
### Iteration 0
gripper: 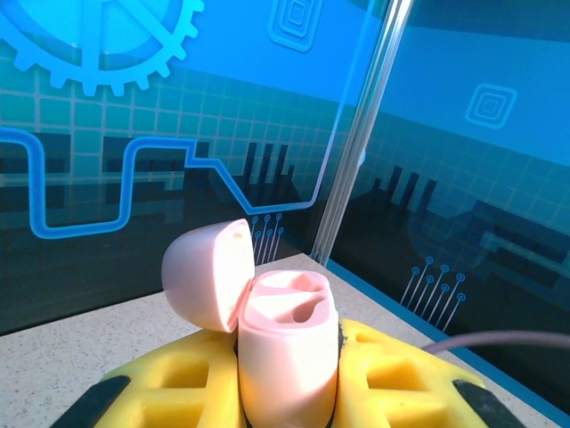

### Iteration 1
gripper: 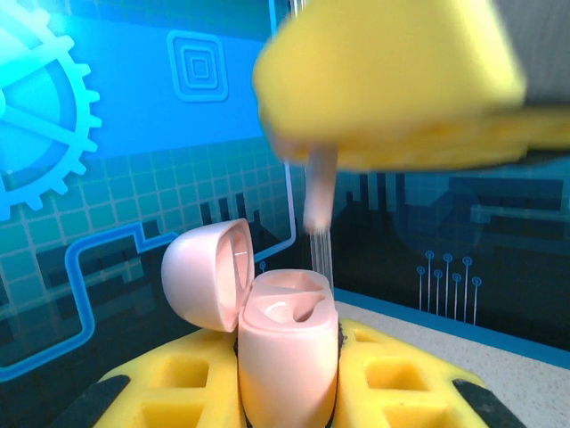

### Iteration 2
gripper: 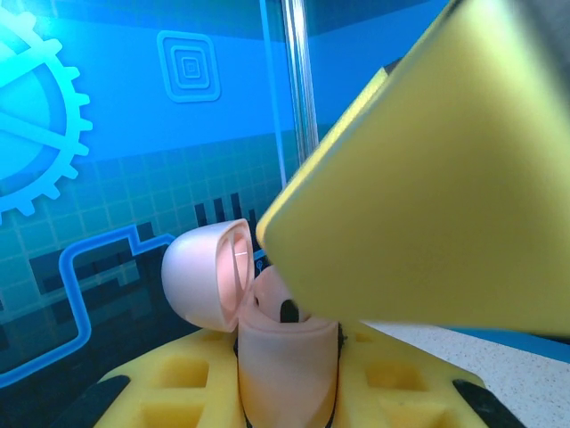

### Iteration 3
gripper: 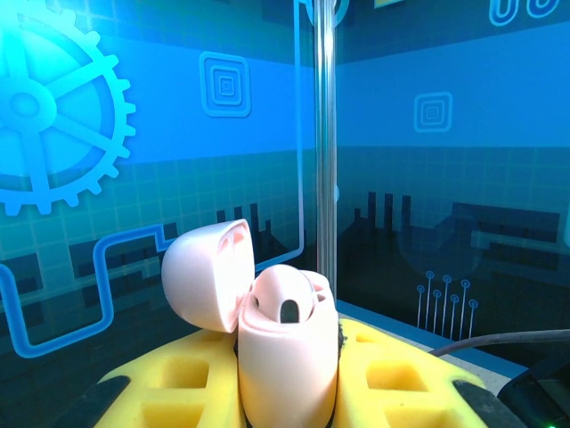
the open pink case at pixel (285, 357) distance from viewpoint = 6 cm
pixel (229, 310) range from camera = 7 cm
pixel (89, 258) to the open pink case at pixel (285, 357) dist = 56 cm
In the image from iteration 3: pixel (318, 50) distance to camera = 81 cm
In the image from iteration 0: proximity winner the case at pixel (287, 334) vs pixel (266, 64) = The case at pixel (287, 334)
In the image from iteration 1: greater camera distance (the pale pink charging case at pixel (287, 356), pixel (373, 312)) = Pixel (373, 312)
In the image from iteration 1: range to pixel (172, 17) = 57 cm
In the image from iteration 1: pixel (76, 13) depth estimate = 47 cm
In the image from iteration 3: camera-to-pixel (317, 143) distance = 87 cm
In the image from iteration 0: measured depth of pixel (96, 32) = 42 cm
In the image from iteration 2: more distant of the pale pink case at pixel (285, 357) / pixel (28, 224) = Pixel (28, 224)
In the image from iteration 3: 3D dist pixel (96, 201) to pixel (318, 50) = 59 cm
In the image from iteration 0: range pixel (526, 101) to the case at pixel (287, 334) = 76 cm
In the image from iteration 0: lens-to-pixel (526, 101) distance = 63 cm
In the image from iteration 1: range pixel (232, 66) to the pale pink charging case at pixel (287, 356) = 69 cm
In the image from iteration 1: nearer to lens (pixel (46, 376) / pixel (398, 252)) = Pixel (46, 376)
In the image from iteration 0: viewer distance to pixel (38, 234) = 47 cm
